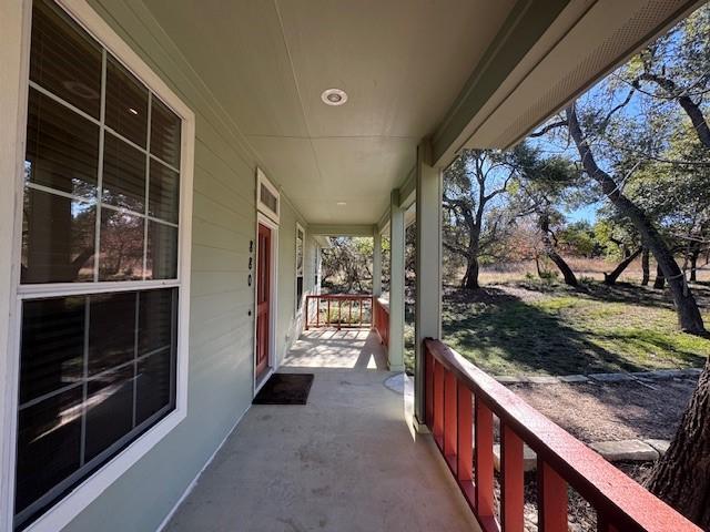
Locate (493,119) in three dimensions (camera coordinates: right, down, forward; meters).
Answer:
(0.83, -0.89, 1.94)

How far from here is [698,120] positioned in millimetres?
3154

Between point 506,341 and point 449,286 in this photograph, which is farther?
point 449,286

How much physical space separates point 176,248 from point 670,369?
25.3 feet

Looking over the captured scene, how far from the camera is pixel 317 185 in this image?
4492mm

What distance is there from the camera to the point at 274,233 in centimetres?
443

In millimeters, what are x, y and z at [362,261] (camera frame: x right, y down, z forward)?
(407, -282, 18172)

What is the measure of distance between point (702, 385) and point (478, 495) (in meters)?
1.22

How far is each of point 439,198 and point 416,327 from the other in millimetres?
1191

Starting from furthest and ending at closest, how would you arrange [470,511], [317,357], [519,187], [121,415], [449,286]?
[449,286] → [519,187] → [317,357] → [470,511] → [121,415]

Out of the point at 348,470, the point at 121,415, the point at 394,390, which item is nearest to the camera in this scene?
the point at 121,415

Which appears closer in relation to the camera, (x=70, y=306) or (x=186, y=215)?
(x=70, y=306)

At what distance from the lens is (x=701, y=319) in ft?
20.5

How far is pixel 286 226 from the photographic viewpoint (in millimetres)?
5285

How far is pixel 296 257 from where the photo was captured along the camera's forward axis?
621 cm

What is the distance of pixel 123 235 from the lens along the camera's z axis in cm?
145

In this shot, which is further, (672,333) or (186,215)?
(672,333)

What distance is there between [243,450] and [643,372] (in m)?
6.59

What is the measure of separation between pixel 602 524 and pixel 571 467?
0.14 metres

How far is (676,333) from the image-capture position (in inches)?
261

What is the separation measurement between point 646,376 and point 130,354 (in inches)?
277

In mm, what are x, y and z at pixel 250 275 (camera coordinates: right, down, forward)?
(-1081, 97, 3316)

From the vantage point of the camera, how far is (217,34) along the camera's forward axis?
62.4 inches
